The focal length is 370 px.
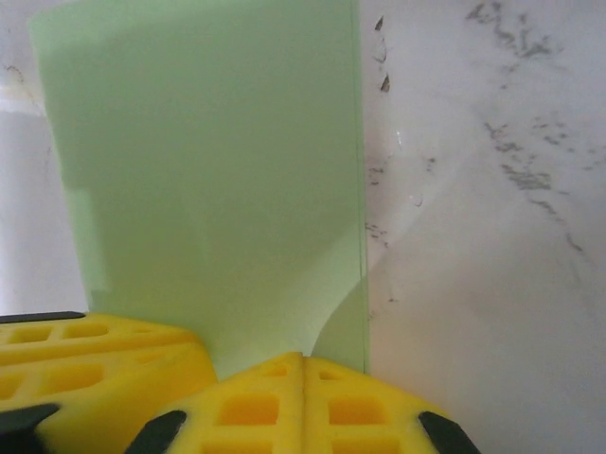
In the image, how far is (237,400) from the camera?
0.231ft

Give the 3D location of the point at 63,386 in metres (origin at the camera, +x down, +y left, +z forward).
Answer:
(0.032, 0.048, 0.075)

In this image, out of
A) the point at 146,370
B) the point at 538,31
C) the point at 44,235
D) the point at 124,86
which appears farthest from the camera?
the point at 44,235

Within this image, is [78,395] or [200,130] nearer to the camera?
[78,395]

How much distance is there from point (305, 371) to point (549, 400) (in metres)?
0.04

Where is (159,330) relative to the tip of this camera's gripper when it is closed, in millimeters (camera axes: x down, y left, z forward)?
(-9, 39, 5)

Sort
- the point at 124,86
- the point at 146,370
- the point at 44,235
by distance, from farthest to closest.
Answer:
1. the point at 44,235
2. the point at 124,86
3. the point at 146,370

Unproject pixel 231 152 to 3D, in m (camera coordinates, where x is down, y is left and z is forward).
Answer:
(-0.018, 0.017, 0.087)

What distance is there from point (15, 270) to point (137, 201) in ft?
0.52

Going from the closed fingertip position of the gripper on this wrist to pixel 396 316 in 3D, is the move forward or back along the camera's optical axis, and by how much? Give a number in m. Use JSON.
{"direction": "back", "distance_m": 0.018}

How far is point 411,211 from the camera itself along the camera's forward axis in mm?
69

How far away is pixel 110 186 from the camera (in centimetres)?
11.0

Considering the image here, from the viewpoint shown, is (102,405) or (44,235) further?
(44,235)

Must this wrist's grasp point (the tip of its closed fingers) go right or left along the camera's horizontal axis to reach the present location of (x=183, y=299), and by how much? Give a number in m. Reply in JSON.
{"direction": "left", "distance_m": 0.034}

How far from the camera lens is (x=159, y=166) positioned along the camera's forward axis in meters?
0.10

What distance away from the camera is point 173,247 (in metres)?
0.10

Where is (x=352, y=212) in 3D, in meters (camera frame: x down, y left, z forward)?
(-0.004, -0.010, 0.076)

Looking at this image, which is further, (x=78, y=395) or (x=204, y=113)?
(x=204, y=113)

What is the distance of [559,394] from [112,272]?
0.12m

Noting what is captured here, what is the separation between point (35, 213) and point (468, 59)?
0.638 feet

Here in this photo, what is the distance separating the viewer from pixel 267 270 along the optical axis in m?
0.09

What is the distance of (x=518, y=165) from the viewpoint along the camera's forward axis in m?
0.06

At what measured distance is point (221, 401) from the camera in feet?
0.22

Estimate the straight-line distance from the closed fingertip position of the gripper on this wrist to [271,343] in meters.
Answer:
0.01

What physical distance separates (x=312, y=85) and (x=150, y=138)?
0.05m

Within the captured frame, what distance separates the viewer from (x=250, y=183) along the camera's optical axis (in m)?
0.09
